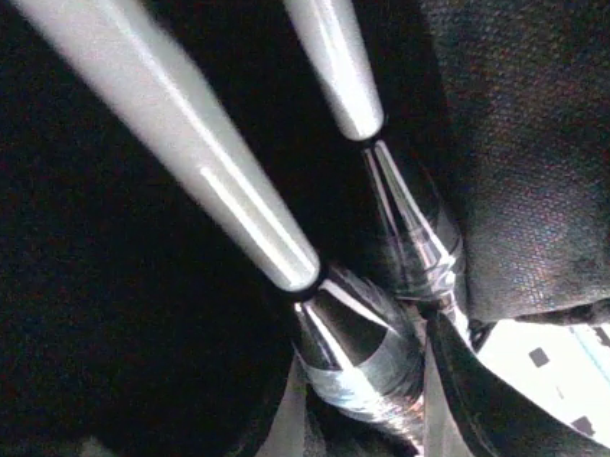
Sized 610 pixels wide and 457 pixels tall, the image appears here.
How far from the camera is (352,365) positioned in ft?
0.349

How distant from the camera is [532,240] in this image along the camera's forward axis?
0.114 metres

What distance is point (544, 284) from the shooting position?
0.120m

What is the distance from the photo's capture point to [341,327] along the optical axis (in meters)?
0.108

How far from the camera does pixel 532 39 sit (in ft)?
0.284

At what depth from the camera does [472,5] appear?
0.089 metres

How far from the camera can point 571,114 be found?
0.296ft

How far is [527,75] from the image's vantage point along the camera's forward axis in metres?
0.090
